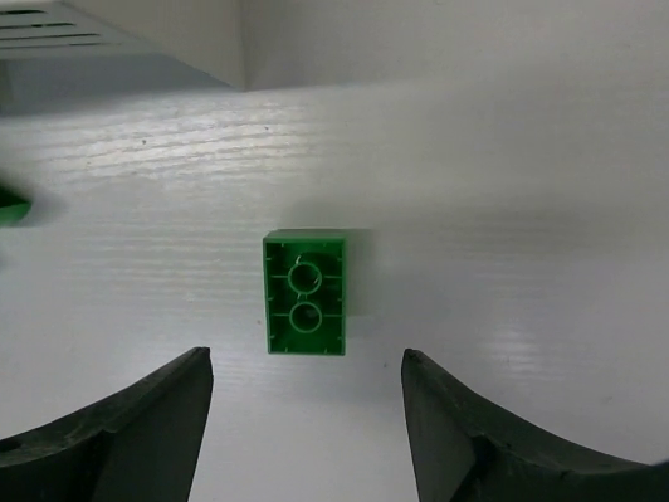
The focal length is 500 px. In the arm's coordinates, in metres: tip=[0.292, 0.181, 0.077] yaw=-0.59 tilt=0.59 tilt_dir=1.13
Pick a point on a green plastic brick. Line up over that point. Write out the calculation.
Green plastic brick: pixel (303, 261)
Going straight down, the gripper lands at: (323, 311)
Error right in the picture ~ -0.008 m
Error up in the picture ~ 0.020 m
Picture right, in the arm's axes = (cos(yaw), sin(yaw)) = (cos(-0.59), sin(-0.59)) = (0.831, -0.556)
Picture up, in the arm's axes = (-sin(yaw), cos(yaw)) = (0.556, 0.831)
Move = error right * picture right + error up * picture up = -0.008 * (0.831, -0.556) + 0.020 * (0.556, 0.831) = (0.004, 0.021) m
New position = tip + move = (0.292, 0.181) + (0.004, 0.021) = (0.296, 0.202) m
Distance to move = sqrt(0.004**2 + 0.021**2) = 0.021 m
Lined up already (within 0.02 m)? 0.021 >= 0.02, so no
